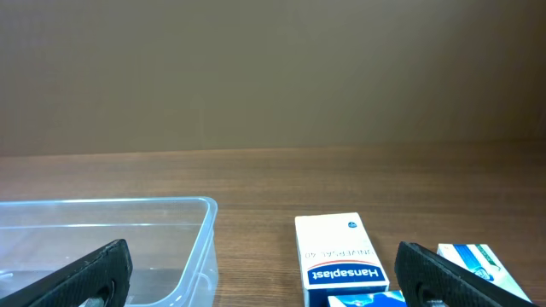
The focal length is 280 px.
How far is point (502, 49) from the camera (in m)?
0.523
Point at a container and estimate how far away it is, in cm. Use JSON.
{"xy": [54, 230], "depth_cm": 31.8}
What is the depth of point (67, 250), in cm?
33.3
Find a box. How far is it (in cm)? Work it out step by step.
Position in the image: (339, 265)
Edges: (300, 262), (375, 253)
Size in the image = sqrt((375 - 300)^2 + (262 - 253)^2) = 76 px
True size: about 8.0 cm
Distance from the camera = focal length * true size / size in the image = 280 * 8.0 / 76 = 29.5 cm
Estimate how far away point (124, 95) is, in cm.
60.2
